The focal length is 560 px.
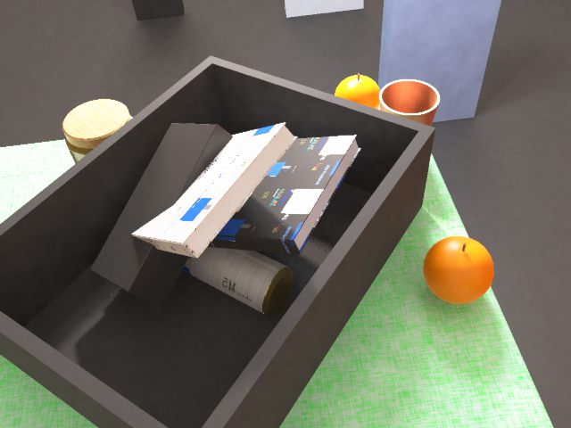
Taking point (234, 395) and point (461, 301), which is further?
point (461, 301)

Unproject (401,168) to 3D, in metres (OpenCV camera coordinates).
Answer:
(0.113, -0.044, 0.542)

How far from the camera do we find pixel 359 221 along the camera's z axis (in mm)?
500

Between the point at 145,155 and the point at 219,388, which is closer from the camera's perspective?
the point at 219,388

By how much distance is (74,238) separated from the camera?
60.0 cm

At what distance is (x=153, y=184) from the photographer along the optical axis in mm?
574

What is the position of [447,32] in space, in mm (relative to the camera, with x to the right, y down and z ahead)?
(534, -599, 1833)

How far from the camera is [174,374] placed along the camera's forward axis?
1.768 feet

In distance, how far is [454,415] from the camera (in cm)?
49.8

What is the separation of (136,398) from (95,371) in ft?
0.178

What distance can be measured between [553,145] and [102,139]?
70.76 inches

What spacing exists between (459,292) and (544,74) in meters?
2.058

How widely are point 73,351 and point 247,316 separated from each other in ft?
0.587

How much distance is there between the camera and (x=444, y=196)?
676 mm

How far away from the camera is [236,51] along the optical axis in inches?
100.19

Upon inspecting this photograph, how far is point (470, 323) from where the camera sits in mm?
558

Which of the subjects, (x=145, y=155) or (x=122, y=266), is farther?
(x=145, y=155)
